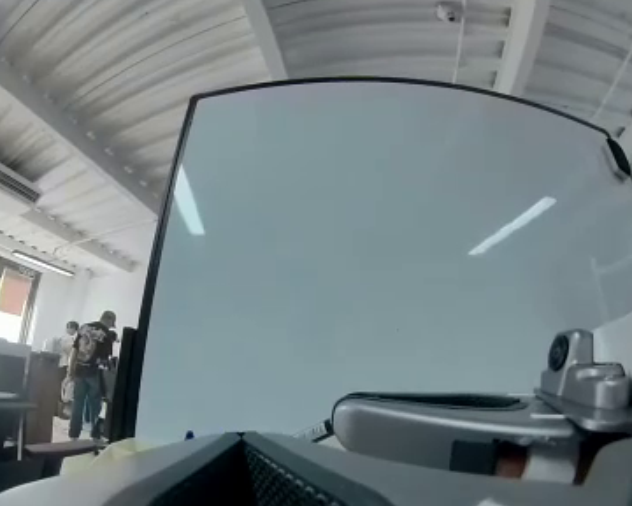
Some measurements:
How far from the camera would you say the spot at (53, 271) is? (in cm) 306.0 cm.
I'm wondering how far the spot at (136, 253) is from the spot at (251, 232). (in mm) 4023 mm.
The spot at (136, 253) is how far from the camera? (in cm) 346.0 cm.
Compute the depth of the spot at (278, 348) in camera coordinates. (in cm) 32.3 cm.
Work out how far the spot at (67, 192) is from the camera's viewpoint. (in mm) 2205 mm.
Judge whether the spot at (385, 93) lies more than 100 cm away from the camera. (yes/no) No.
